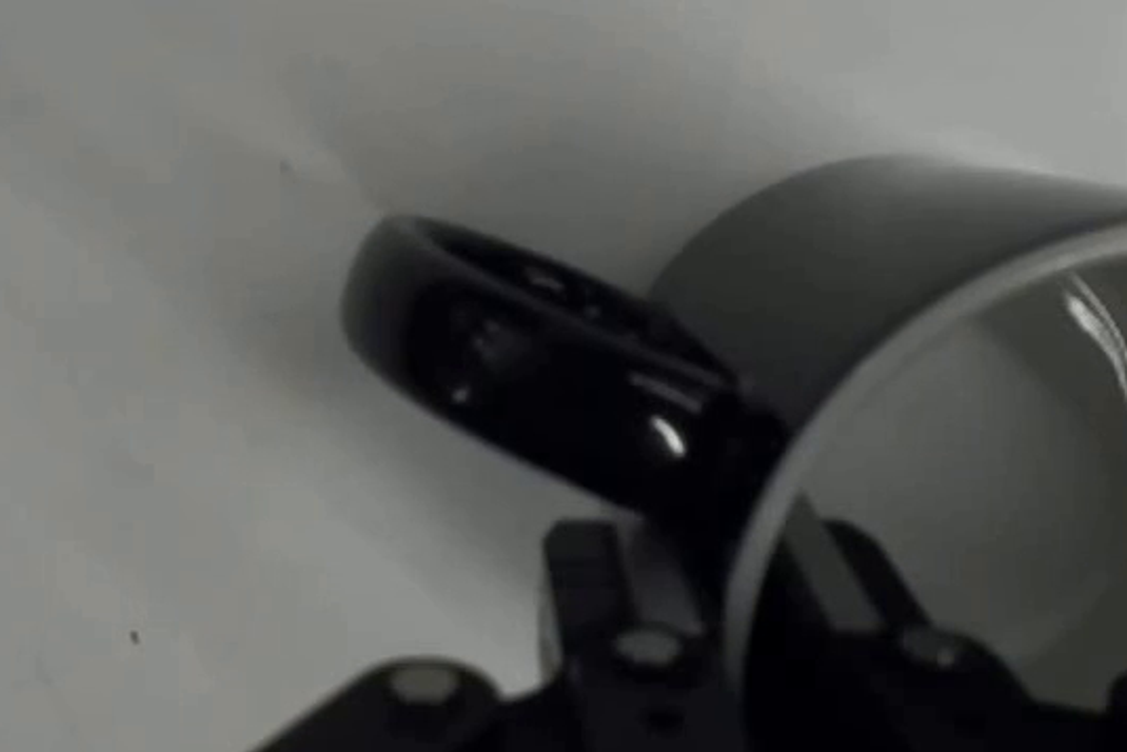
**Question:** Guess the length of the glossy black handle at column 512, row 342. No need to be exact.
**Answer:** around 5 centimeters

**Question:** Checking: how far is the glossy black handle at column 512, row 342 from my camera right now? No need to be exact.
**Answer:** 15 centimeters or so.

